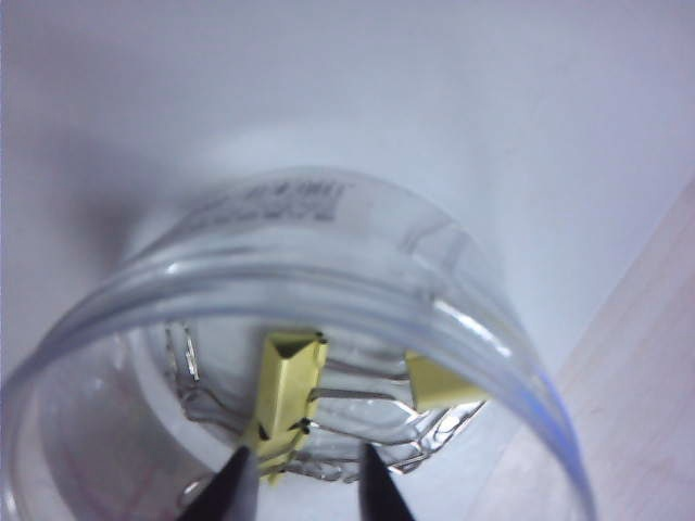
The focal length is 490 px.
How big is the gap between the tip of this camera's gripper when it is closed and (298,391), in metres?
0.040

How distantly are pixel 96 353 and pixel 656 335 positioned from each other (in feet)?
0.661

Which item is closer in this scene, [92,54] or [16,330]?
[92,54]

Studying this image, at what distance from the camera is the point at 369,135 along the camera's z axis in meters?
0.115

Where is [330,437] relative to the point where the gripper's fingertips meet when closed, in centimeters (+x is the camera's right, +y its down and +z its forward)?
(0.1, 1.6, 5.7)

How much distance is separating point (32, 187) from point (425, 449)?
5.17 inches

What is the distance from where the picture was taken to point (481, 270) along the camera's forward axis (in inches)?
5.01

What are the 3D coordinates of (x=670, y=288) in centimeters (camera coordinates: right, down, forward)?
(12.0, 1.0, 18.9)

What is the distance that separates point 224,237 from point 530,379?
9.4 centimetres

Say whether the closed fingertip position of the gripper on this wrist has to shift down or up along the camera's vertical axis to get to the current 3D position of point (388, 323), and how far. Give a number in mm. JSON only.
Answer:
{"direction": "up", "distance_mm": 21}

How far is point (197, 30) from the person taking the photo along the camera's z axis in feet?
0.354

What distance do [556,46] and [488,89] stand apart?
16 mm

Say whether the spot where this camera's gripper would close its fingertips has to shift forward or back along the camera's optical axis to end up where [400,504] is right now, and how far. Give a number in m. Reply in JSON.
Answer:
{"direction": "back", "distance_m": 0.017}

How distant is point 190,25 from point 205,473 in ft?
0.426

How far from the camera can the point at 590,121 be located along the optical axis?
111 mm

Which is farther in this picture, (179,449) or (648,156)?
(179,449)

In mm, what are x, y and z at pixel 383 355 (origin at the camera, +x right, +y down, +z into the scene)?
(8, 26, 139)

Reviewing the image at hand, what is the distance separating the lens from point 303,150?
0.117 meters

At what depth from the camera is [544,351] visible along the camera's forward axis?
5.36 inches

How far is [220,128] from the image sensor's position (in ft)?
0.381

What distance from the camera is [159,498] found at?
15.2cm

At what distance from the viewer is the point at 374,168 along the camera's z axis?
0.387ft

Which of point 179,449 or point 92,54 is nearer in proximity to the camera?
point 92,54

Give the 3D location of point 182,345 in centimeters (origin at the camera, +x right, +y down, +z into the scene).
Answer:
(-5.0, 2.4, 14.1)

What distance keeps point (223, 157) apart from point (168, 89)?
1.9cm
